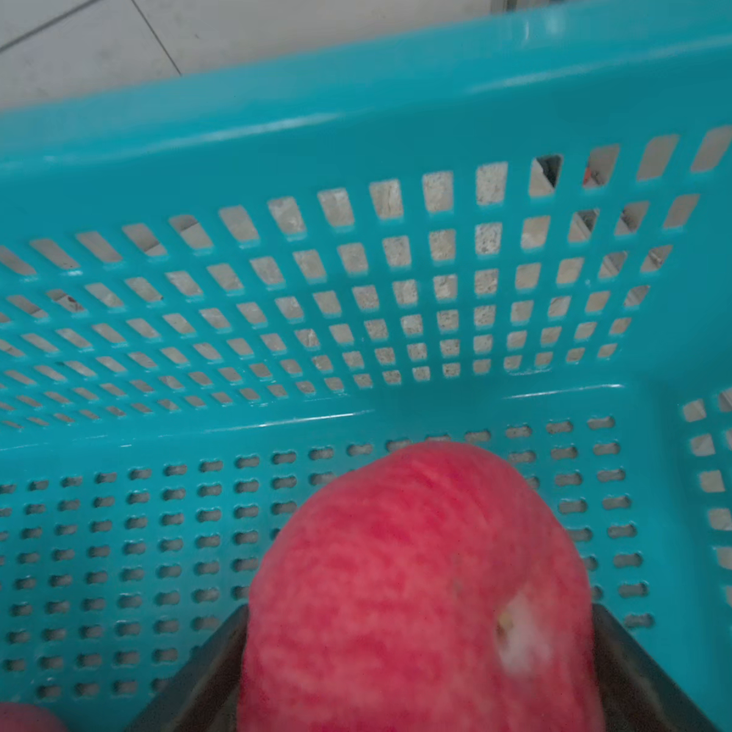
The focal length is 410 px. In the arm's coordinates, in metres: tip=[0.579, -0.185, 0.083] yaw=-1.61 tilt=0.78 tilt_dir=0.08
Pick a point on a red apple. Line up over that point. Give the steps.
Red apple: pixel (419, 582)
Where the gripper would land: (420, 615)
Error right in the image ≈ 0.004 m
Error up in the image ≈ 0.010 m
Image right, in the arm's axes = (cos(yaw), sin(yaw)) = (cos(-1.61), sin(-1.61)) = (-0.039, -0.999)
Image up, in the arm's axes = (-sin(yaw), cos(yaw)) = (0.999, -0.039)
Move = error right × image right + error up × image up = 0.004 × (-0.039, -0.999) + 0.010 × (0.999, -0.039) = (0.010, -0.004) m
Target = tip + move = (0.579, -0.185) + (0.010, -0.004) = (0.589, -0.189) m
Distance to move = √(0.010² + (-0.004)²) = 0.011 m
Lined up before the move (within 0.02 m)? 0.011 < 0.02, so yes
